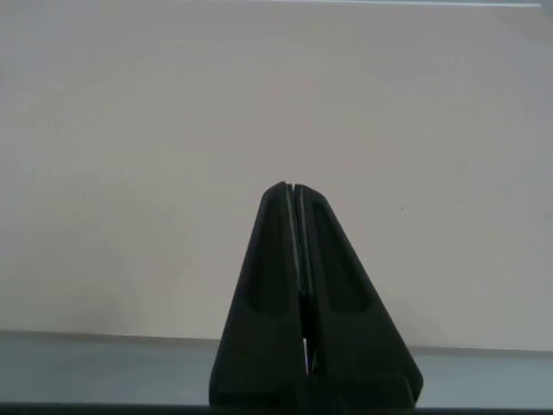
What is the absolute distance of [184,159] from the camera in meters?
0.360

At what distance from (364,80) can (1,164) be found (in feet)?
1.287

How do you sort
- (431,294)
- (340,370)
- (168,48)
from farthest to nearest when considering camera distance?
(168,48) > (431,294) > (340,370)

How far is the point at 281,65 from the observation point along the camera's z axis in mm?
451

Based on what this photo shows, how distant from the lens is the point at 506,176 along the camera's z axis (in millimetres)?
346

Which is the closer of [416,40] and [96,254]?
[96,254]

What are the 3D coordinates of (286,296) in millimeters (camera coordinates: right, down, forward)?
(2, 18, 76)

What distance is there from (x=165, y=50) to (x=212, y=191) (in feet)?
0.796

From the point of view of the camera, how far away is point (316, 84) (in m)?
0.430

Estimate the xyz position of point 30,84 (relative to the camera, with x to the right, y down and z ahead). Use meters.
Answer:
(-0.289, -0.144, 0.428)

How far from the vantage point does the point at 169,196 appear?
13.15 inches

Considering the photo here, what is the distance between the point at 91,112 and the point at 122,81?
0.058m

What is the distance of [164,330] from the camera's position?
266 mm

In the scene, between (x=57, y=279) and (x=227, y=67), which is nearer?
(x=57, y=279)

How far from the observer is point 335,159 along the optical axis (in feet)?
1.185

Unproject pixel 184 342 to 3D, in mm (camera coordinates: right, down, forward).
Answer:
(-64, 94, 259)

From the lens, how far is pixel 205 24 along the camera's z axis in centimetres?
50.6

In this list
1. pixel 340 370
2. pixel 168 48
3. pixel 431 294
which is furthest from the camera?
pixel 168 48

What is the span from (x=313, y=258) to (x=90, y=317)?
0.805 ft

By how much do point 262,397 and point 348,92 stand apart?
0.403m

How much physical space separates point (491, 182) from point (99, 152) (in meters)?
0.370

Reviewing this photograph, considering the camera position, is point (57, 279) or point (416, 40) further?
point (416, 40)

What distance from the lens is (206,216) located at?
12.68 inches
